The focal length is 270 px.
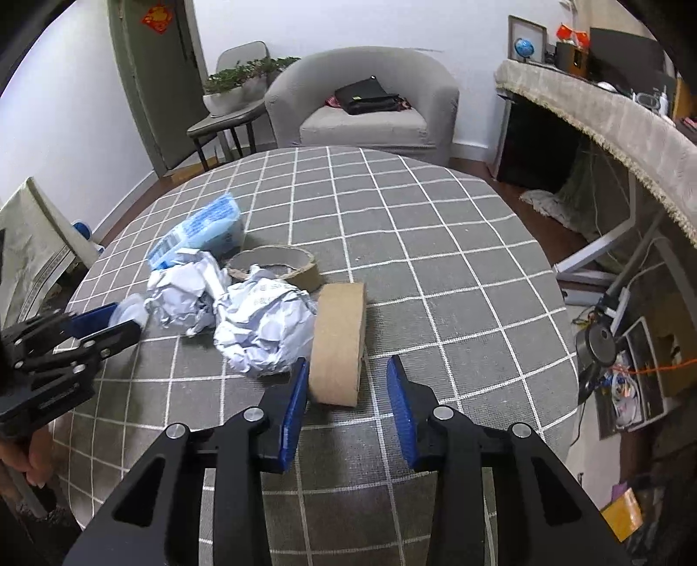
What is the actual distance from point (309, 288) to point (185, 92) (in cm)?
290.1

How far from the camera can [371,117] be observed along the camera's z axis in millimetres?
872

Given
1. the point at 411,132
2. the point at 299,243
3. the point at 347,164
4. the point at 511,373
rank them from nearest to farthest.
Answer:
the point at 511,373 → the point at 299,243 → the point at 347,164 → the point at 411,132

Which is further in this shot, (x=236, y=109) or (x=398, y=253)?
(x=236, y=109)

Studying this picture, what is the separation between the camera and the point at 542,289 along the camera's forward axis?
0.496 ft

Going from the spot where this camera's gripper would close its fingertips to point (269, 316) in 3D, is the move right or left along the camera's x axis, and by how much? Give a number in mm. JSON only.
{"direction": "left", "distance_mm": 37}

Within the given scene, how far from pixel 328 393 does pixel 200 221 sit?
0.130 m

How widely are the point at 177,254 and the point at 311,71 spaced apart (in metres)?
1.260

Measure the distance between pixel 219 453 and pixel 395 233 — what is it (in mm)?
180

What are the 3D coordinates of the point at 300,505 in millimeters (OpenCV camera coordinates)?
(-22, 97, 93)

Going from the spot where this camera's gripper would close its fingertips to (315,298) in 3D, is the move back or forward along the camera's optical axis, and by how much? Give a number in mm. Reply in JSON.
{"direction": "forward", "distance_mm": 37}

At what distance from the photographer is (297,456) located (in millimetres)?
108

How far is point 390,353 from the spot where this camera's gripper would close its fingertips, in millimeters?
24

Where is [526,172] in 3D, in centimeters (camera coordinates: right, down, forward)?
(95.6, -65.1, 109.0)

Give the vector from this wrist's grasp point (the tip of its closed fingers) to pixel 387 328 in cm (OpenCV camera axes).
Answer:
(2.1, -1.7, 1.9)

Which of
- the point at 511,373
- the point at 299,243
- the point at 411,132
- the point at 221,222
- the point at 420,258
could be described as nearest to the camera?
the point at 511,373

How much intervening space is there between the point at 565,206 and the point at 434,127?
2.986ft

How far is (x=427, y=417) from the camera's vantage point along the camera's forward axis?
0.075 metres

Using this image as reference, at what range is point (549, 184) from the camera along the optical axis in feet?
3.545

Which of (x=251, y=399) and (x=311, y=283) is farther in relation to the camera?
(x=311, y=283)

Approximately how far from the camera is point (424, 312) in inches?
5.96

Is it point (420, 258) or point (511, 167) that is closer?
point (420, 258)

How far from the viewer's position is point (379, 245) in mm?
190

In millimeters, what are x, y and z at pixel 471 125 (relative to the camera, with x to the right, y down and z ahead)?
(719, -987, 1214)

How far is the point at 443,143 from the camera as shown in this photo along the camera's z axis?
2.743 ft

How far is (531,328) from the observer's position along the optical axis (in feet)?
0.443

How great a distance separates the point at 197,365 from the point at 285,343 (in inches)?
2.81
